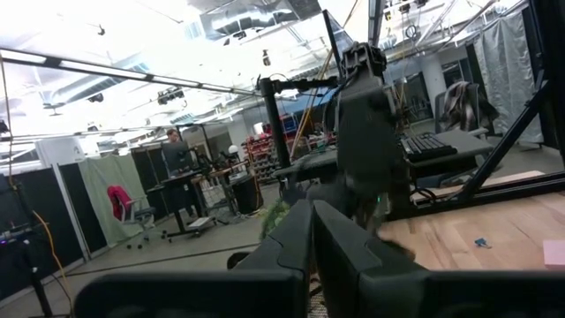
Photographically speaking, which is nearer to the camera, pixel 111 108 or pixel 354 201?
pixel 354 201

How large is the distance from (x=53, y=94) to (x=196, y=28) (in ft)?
7.479

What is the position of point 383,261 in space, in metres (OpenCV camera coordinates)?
(0.021, 0.021, 0.061)

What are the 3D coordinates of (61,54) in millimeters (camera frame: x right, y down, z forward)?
(-2730, -1310, 3447)

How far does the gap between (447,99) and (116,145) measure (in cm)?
466.4

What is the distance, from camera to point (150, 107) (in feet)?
15.762

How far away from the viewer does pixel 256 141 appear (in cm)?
447.6

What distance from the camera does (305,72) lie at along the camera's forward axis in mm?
4676

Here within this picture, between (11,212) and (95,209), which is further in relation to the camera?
(95,209)

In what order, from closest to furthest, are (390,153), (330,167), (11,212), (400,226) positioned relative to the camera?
1. (390,153)
2. (400,226)
3. (330,167)
4. (11,212)

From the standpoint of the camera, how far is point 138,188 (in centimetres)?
444.6

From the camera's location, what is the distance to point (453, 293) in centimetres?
3.5

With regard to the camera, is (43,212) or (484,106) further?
(43,212)

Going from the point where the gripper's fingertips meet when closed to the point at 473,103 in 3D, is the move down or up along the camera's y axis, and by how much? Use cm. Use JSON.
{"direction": "up", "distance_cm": 46.9}

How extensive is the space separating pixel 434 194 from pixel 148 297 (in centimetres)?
79.5

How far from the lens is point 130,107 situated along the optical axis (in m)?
4.684

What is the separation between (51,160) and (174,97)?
1.963 metres

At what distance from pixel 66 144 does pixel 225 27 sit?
2.840 metres

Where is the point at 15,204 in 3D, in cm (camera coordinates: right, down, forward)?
(-285.8, 45.3, 299.8)

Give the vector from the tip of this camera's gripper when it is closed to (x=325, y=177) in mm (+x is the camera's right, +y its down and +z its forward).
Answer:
(151, 46, 1041)

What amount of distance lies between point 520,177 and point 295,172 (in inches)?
28.04

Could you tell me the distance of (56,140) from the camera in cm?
401.2

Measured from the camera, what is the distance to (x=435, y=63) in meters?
4.266

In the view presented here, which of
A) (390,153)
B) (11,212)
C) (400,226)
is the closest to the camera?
(390,153)

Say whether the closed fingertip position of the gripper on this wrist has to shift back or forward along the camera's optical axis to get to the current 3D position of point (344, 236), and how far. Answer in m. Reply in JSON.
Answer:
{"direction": "back", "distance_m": 0.036}

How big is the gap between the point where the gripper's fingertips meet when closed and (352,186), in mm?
197

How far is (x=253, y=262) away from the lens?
0.199 ft
